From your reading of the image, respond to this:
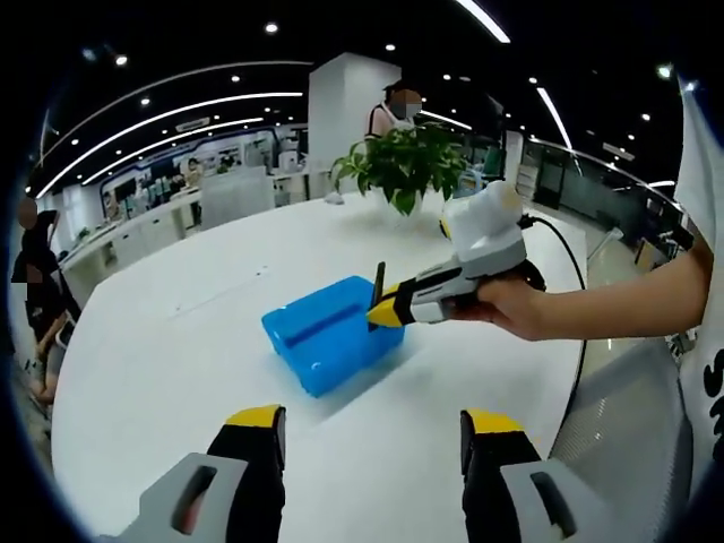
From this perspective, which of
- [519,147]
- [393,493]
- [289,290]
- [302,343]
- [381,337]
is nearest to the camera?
[393,493]

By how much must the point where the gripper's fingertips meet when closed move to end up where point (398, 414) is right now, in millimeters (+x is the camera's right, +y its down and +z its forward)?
(25, 80, 124)

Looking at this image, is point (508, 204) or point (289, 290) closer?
point (508, 204)

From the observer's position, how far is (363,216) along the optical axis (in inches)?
32.16

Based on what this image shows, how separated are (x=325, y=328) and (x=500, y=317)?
24.2 cm

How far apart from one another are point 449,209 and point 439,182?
1.524 feet

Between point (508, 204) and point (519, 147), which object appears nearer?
point (508, 204)

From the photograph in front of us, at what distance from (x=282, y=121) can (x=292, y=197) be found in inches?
121.13

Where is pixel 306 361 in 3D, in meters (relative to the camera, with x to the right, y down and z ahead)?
(-0.089, 0.094, 0.298)

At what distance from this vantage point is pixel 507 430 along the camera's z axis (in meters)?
0.076

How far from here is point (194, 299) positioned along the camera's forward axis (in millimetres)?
404

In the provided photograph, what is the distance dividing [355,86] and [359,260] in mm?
2553

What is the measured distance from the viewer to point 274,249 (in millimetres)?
590

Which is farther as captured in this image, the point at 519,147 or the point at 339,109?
the point at 519,147

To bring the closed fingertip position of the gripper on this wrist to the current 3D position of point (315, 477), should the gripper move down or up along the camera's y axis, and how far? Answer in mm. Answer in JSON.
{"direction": "down", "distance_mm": 123}

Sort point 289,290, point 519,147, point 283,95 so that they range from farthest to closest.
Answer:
point 519,147 → point 283,95 → point 289,290

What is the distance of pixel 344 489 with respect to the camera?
166 millimetres

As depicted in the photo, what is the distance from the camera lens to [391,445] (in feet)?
0.683

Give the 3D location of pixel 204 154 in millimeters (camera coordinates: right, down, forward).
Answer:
(-3911, -3140, 3827)

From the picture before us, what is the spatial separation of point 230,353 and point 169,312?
0.755ft

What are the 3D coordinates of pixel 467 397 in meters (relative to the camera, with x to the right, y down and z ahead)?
(0.114, 0.130, 0.253)

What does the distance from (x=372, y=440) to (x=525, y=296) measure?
0.682 feet

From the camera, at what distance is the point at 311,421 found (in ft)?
0.749

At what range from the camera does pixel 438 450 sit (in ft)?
0.656

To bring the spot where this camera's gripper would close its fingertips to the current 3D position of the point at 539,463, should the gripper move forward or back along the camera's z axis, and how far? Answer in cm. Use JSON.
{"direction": "back", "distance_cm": 6.6}

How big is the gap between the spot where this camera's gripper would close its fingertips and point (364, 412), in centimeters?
14.8

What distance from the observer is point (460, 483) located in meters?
0.165
